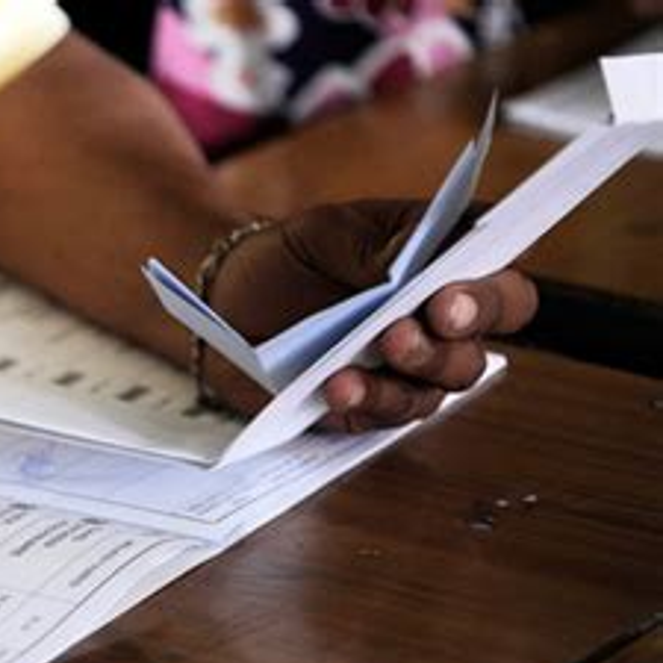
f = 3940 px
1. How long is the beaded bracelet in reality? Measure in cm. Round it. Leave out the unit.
7
